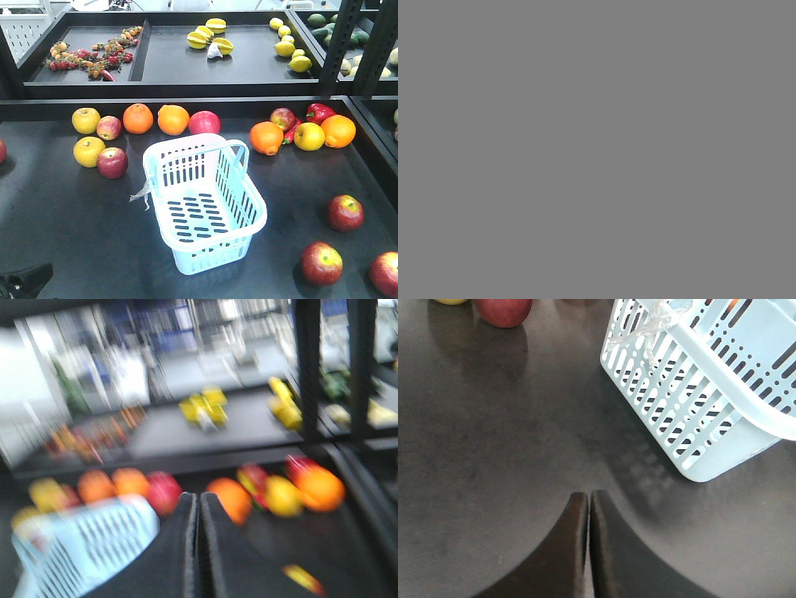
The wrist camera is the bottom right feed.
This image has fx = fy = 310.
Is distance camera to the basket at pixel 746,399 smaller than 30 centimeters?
Yes
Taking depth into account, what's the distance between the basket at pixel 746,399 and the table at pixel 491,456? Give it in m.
0.24 meters
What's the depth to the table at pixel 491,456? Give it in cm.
32 centimeters
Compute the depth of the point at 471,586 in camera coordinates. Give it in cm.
25 centimeters
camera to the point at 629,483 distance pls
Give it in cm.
34 centimeters
